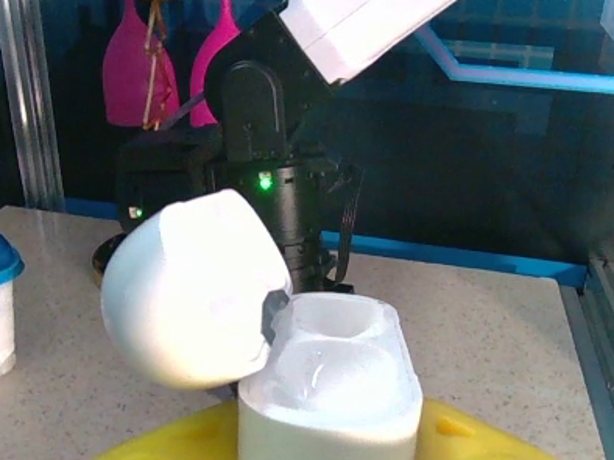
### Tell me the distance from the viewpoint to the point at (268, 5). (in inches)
Its depth is about 27 in.

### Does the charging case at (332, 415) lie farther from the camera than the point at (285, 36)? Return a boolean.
False

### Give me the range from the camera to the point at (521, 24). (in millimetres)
640 mm from the camera.

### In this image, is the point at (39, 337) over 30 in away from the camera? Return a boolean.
False

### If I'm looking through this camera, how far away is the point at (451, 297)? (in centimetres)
Maybe 63 cm.

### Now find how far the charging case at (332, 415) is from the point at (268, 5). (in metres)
Straight line: 0.69 m.

